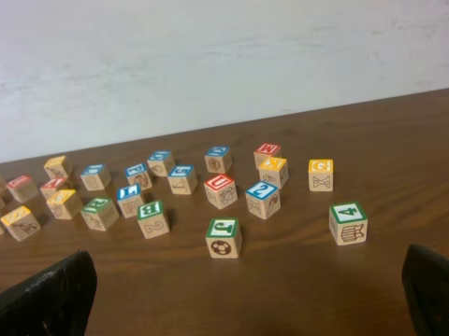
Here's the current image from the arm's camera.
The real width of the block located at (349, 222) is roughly 38 millimeters.
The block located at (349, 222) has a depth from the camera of 297 millimeters.
